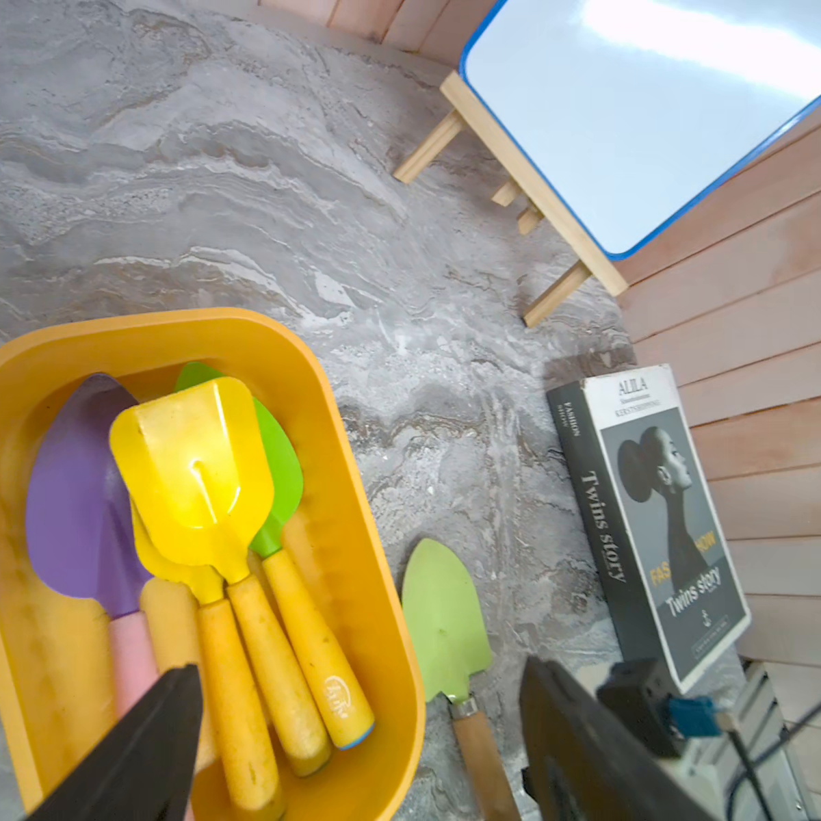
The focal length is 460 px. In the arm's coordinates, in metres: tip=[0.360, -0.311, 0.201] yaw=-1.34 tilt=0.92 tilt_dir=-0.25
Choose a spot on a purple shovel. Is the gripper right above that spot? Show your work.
Purple shovel: at (79, 508)
Where the gripper would land: (186, 622)
Error right in the picture ≈ -0.055 m
Error up in the picture ≈ 0.050 m
Picture right, in the arm's axes = (cos(yaw), sin(yaw)) = (cos(-1.34), sin(-1.34)) = (0.229, -0.973)
Picture up, in the arm's axes = (-sin(yaw), cos(yaw)) = (0.973, 0.229)
Move = error right × picture right + error up × picture up = -0.055 × (0.229, -0.973) + 0.050 × (0.973, 0.229) = (0.036, 0.065) m
Goal = tip + move = (0.360, -0.311) + (0.036, 0.065) = (0.396, -0.246) m
Distance to move = √(0.036² + 0.065²) = 0.074 m
Lined up (within 0.02 m)? 0.074 ≥ 0.02, so no
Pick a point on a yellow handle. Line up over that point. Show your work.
Yellow handle: at (330, 676)
Where the gripper would land: (186, 622)
Error right in the picture ≈ 0.072 m
Error up in the picture ≈ -0.027 m
Picture right, in the arm's axes = (cos(yaw), sin(yaw)) = (cos(-1.34), sin(-1.34)) = (0.229, -0.973)
Picture up, in the arm's axes = (-sin(yaw), cos(yaw)) = (0.973, 0.229)
Move = error right × picture right + error up × picture up = 0.072 × (0.229, -0.973) + (-0.027) × (0.973, 0.229) = (-0.010, -0.076) m
Goal = tip + move = (0.360, -0.311) + (-0.010, -0.076) = (0.350, -0.387) m
Distance to move = √((-0.010)² + (-0.076)²) = 0.077 m
Lined up already (within 0.02 m)? 0.077 ≥ 0.02, so no
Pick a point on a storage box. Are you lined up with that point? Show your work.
Storage box: at (658, 545)
Where the gripper would land: (186, 622)
Error right in the picture ≈ 0.410 m
Error up in the picture ≈ 0.047 m
Picture right, in the arm's axes = (cos(yaw), sin(yaw)) = (cos(-1.34), sin(-1.34)) = (0.229, -0.973)
Picture up, in the arm's axes = (-sin(yaw), cos(yaw)) = (0.973, 0.229)
Move = error right × picture right + error up × picture up = 0.410 × (0.229, -0.973) + 0.047 × (0.973, 0.229) = (0.140, -0.388) m
Goal = tip + move = (0.360, -0.311) + (0.140, -0.388) = (0.500, -0.699) m
Distance to move = √(0.140² + (-0.388)²) = 0.412 m
Lined up (within 0.02 m)? 0.412 ≥ 0.02, so no
